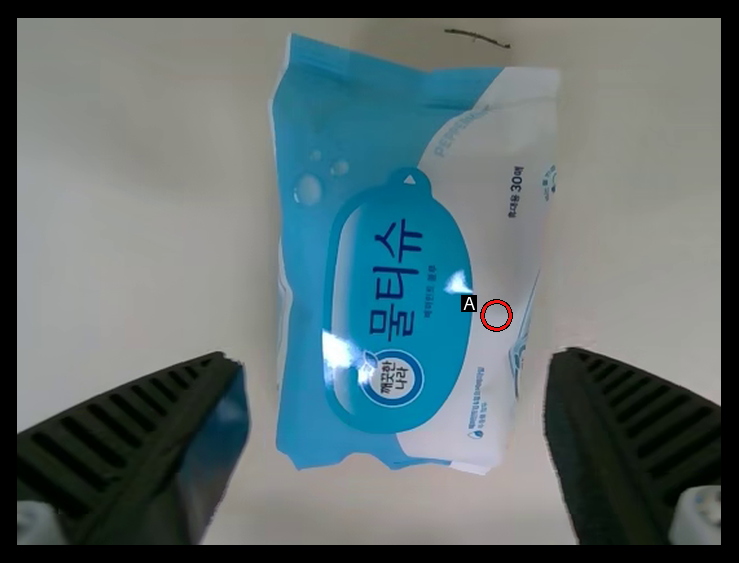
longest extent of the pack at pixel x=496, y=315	128 millimetres
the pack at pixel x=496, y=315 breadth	77 millimetres
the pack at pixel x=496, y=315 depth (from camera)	149 millimetres
